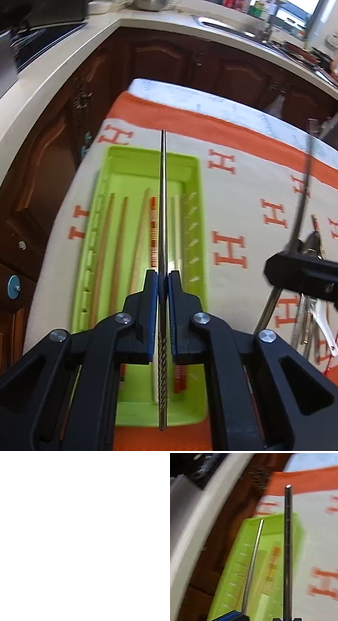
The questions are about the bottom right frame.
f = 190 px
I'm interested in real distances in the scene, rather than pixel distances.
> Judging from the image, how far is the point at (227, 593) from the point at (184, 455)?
Just about 22.5 in.
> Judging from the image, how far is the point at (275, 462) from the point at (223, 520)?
Just about 13.7 in.
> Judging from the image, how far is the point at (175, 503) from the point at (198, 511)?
Just about 2.5 in.
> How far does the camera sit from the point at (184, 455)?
25.1 in.
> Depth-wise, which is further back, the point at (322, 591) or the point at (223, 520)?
Looks like the point at (223, 520).
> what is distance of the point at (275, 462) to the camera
That's 27.2 in.
